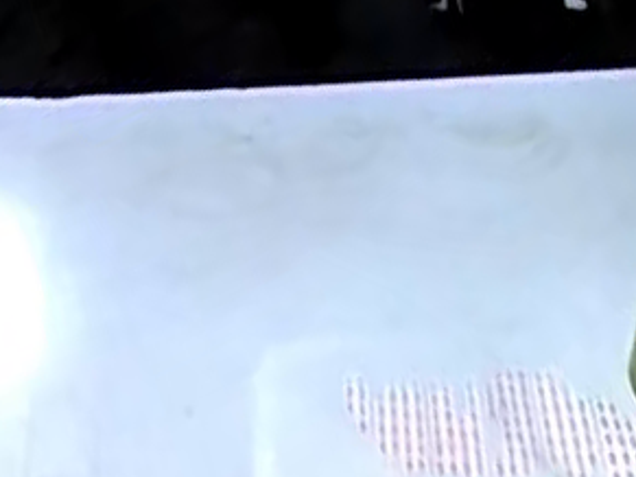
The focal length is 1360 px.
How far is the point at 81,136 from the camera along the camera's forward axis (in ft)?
2.561

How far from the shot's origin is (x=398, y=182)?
71.3cm

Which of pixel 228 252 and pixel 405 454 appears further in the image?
pixel 228 252

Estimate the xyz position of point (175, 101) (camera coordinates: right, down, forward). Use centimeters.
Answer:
(-8.6, -8.3, 81.5)

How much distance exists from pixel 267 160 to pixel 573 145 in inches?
6.47

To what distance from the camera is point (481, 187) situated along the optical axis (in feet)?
2.278

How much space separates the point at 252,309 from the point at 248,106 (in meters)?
0.217

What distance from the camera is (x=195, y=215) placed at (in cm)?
70.4

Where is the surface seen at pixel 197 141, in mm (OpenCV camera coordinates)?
(-68, -55, 763)

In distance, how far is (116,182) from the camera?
735mm

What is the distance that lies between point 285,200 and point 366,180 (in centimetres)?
4.4

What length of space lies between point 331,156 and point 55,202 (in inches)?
5.99

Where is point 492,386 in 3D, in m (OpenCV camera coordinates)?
(0.071, 0.060, 0.560)

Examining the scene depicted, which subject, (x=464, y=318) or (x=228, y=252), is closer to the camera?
(x=464, y=318)

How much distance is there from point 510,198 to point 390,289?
102mm

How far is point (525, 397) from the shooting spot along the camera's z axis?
558 millimetres

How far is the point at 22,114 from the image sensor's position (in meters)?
0.792

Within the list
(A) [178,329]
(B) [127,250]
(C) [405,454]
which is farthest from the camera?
(B) [127,250]

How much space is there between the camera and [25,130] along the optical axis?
30.64 inches

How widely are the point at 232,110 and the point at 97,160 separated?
8.7 cm

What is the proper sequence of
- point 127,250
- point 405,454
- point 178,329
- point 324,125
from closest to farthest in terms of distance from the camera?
point 405,454, point 178,329, point 127,250, point 324,125

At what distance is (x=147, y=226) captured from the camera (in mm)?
694

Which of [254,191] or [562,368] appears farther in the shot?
[254,191]
